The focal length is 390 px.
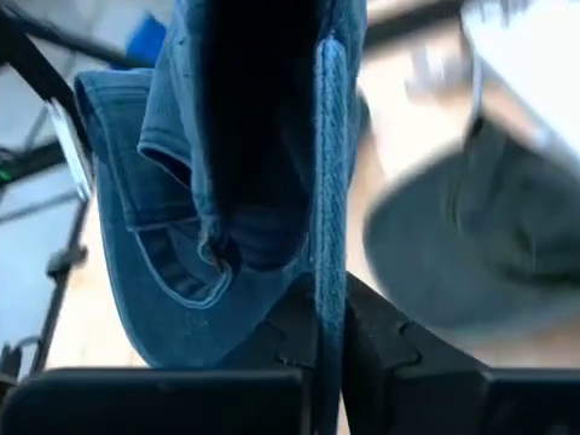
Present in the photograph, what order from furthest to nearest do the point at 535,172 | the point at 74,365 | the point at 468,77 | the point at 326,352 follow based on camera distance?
the point at 468,77 > the point at 74,365 > the point at 535,172 > the point at 326,352

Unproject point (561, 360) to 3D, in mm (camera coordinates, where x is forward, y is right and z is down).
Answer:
(287, 200, 106)

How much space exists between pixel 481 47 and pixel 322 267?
0.324 m

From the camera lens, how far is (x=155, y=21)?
232.9 centimetres

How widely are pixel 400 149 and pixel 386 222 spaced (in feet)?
0.439

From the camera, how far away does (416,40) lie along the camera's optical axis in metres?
0.589

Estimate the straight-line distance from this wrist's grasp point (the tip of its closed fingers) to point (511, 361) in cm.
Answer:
26.2

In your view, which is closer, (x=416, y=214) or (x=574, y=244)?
(x=574, y=244)

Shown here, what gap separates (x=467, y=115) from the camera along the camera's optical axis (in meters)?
0.466

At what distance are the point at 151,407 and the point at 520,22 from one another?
0.395 meters

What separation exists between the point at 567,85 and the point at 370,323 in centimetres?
28.1

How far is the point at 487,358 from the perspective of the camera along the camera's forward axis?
11.90 inches

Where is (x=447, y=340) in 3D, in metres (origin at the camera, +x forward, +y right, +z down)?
(0.291, 0.118, 0.092)

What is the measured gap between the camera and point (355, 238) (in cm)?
40.5

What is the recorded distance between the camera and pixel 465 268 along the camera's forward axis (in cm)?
33.7

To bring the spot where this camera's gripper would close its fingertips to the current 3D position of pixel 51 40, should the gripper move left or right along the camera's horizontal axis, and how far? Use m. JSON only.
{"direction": "left", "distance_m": 0.342}

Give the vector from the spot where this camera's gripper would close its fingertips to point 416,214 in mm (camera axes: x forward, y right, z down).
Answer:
(259, 111, -22)

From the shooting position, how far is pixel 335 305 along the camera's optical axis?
0.076 metres

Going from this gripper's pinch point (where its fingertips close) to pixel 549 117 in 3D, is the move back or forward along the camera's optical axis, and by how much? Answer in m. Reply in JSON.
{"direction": "forward", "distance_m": 0.145}

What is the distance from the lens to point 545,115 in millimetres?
257

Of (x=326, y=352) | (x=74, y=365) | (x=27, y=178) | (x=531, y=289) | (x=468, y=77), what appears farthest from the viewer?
(x=27, y=178)

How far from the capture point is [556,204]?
33.3cm

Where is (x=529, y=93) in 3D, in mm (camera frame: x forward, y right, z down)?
(272, 166, -86)

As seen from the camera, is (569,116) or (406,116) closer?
(569,116)

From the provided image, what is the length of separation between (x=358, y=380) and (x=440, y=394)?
32 mm

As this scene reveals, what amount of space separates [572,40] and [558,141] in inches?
4.05

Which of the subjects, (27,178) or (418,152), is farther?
(27,178)
